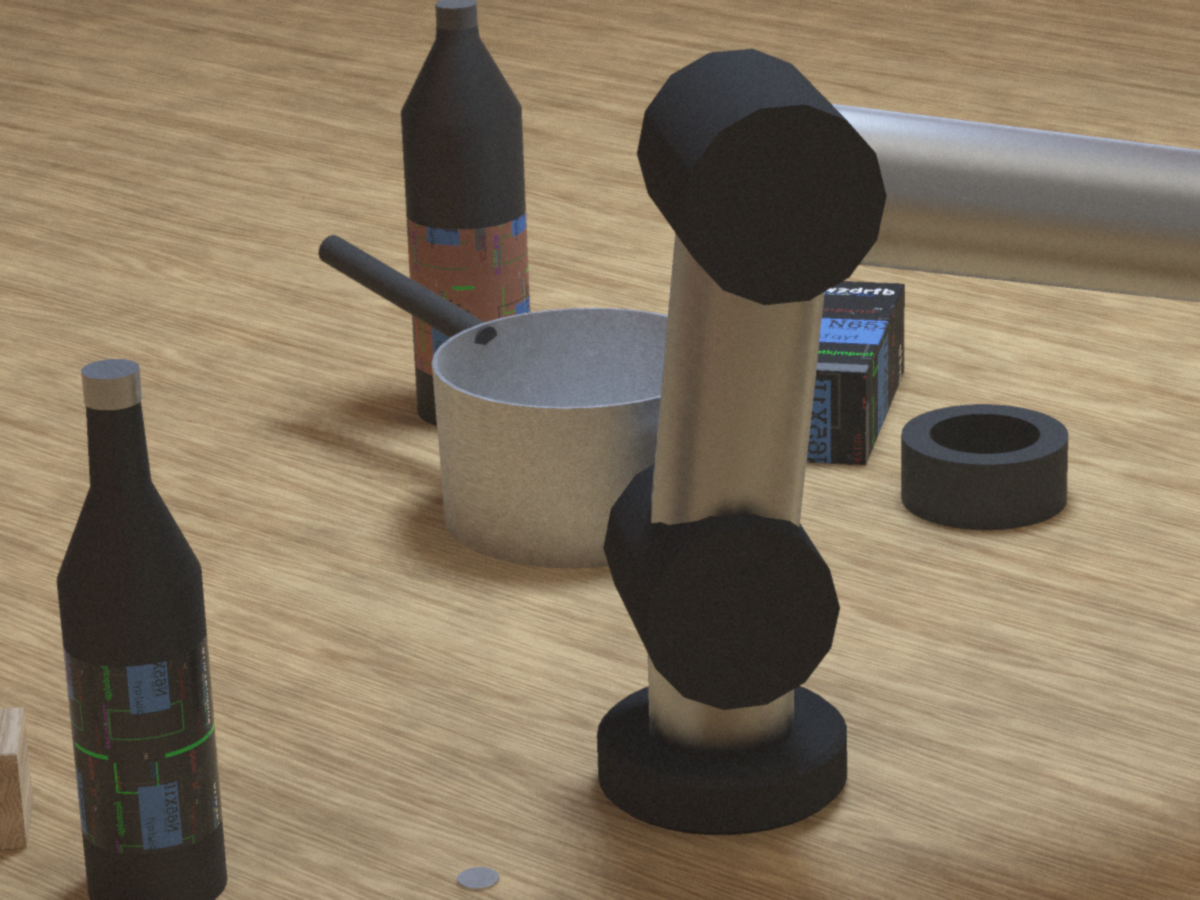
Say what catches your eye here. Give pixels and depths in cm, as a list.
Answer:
- coin (478,878): 178.4 cm

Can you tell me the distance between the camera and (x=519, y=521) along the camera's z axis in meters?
2.173

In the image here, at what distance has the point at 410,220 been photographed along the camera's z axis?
7.834ft

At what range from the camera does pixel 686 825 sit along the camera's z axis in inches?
71.75

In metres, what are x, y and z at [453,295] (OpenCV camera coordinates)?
(-0.107, -0.112, 2.383)

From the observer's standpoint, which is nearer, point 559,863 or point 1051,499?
point 559,863

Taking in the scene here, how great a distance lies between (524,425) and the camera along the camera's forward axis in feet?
7.033

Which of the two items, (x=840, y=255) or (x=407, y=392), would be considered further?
(x=407, y=392)

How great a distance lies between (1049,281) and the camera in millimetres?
1799

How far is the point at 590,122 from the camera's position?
3181 mm

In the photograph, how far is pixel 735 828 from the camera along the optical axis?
181.9 cm

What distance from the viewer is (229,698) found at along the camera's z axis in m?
2.008

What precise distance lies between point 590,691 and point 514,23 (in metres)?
1.671

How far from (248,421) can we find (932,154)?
84.2cm

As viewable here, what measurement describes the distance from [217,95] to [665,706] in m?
1.616

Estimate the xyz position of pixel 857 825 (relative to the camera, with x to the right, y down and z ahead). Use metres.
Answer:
(0.144, 0.210, 1.831)

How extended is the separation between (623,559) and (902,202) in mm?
262

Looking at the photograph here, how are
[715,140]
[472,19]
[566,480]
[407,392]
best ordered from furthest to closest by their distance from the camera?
[407,392]
[472,19]
[566,480]
[715,140]
